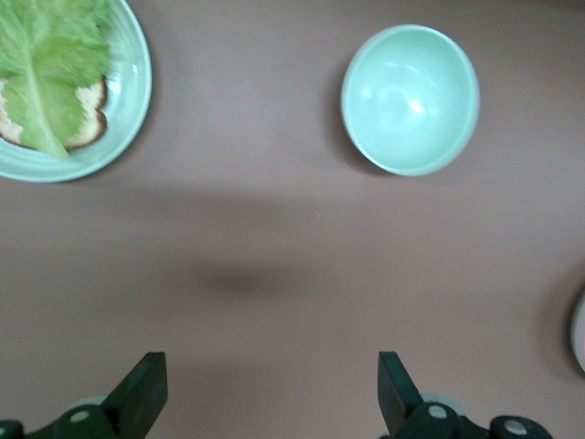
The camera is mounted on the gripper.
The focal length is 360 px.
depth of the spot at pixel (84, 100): 12.5 in.
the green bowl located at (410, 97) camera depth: 15.0 in.
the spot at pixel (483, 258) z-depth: 17.4 in.
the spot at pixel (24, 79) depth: 11.4 in.
